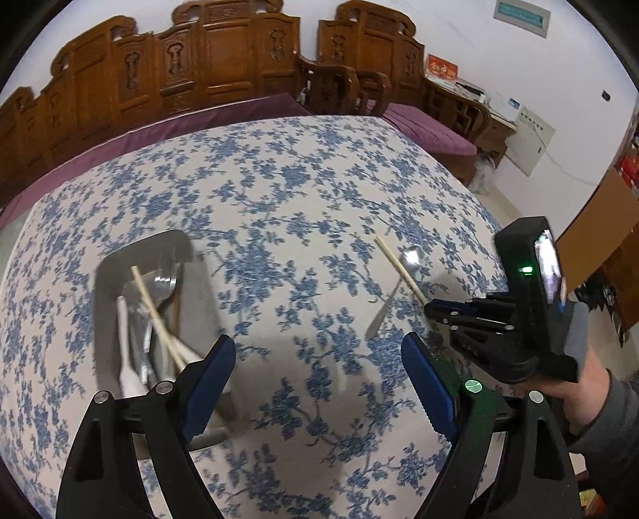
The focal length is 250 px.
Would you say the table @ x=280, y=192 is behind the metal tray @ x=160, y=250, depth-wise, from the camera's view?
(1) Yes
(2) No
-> (1) Yes
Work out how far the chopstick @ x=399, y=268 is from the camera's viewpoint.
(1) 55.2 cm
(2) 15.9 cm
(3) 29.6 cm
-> (3) 29.6 cm
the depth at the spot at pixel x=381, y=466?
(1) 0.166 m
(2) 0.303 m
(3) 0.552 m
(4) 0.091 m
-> (1) 0.166 m
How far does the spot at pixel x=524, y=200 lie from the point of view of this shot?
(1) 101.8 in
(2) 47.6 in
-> (2) 47.6 in
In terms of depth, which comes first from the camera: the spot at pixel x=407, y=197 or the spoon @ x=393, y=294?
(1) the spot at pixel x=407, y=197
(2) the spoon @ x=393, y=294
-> (2) the spoon @ x=393, y=294
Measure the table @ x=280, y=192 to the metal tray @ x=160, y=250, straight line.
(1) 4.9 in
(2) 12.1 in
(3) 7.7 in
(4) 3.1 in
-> (3) 7.7 in
